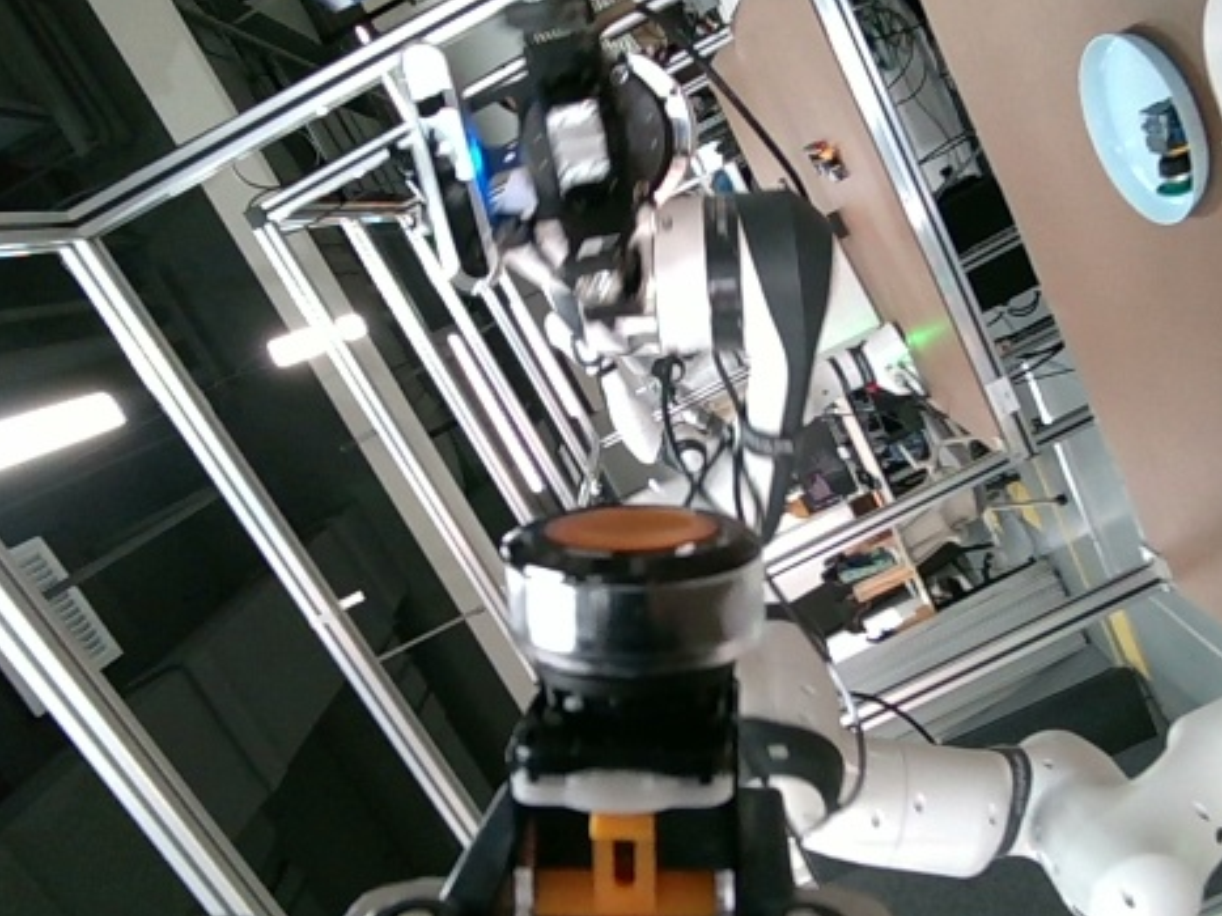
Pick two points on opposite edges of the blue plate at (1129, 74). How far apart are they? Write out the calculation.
Actual size ≈ 17.6 cm
Opposite edges: (1114, 34), (1176, 220)
Size in pixels = √((1176 − 1114)² + (220 − 34)²) = 196 px
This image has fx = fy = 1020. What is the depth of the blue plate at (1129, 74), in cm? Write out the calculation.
Depth = focal length × actual size / size in pixels = 1020 × 17.6 / 196 = 91.6 cm
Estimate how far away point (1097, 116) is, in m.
0.982
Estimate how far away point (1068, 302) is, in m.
1.369
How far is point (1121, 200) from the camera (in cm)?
107.3
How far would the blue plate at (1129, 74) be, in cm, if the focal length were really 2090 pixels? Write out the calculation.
Depth = focal length × actual size / size in pixels = 2090 × 17.6 / 196 = 187.7 cm
